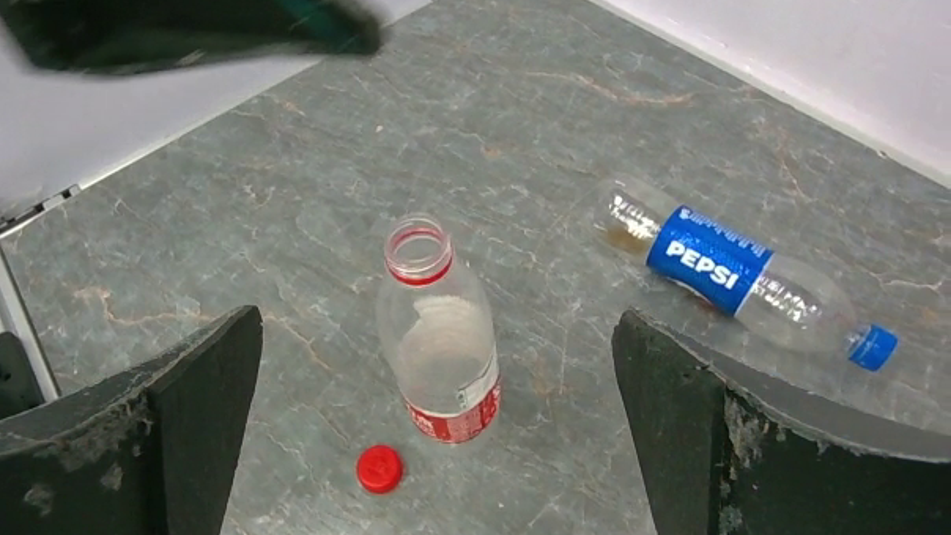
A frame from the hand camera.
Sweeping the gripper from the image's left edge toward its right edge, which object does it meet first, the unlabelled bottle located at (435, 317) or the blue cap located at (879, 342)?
the unlabelled bottle
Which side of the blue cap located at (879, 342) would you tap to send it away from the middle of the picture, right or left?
left
